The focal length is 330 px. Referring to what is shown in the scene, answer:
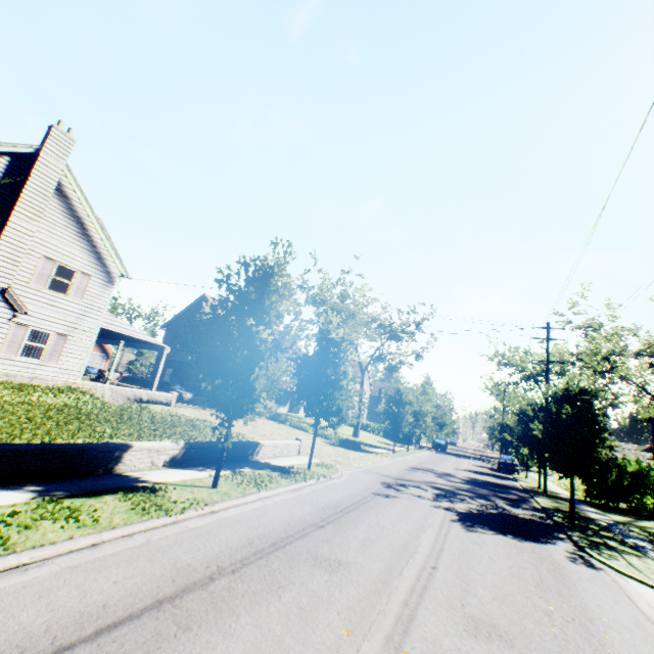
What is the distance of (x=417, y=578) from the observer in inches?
249

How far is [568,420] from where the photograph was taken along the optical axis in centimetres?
1383

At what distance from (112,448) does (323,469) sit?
9.17 meters

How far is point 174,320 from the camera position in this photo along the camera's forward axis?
1490 inches

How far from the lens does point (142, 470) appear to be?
31.8 ft

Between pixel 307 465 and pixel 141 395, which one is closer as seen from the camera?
pixel 307 465

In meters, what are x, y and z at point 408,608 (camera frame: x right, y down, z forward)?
(1.30, 4.51, 5.24)

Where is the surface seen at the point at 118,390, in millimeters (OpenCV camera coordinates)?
(-12771, 3903, 19984)

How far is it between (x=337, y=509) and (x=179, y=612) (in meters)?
6.40

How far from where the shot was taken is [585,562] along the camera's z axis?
9234 millimetres

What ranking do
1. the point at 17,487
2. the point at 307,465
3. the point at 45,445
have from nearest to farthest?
the point at 17,487 < the point at 45,445 < the point at 307,465

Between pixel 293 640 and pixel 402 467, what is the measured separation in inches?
770

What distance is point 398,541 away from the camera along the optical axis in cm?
815

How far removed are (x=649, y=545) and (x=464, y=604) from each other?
500 inches

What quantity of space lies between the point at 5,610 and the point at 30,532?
1.81 metres

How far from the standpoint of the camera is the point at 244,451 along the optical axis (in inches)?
559

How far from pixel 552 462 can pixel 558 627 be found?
37.4 feet

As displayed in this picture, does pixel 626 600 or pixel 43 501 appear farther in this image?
pixel 626 600

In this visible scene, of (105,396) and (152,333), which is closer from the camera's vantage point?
(105,396)

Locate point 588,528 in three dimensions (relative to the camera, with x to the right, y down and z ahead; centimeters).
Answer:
(1070, 827, 1341)

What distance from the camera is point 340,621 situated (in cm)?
459

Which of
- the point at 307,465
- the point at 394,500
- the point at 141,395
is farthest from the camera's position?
the point at 141,395

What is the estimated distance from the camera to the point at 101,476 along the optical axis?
27.7ft
